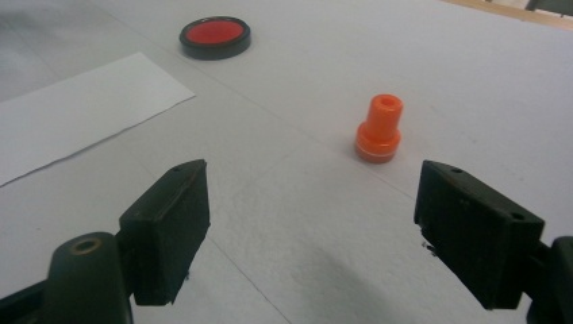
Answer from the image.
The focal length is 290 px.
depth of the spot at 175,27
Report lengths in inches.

Somewhere near 12.9 in.

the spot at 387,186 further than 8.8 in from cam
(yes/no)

no

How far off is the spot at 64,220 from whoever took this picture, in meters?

0.159 m from the camera.

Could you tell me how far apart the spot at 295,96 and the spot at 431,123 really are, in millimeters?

About 102 mm.

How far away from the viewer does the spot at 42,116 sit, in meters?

The camera is 0.222 m from the spot at 42,116.

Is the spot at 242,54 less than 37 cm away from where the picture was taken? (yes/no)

yes

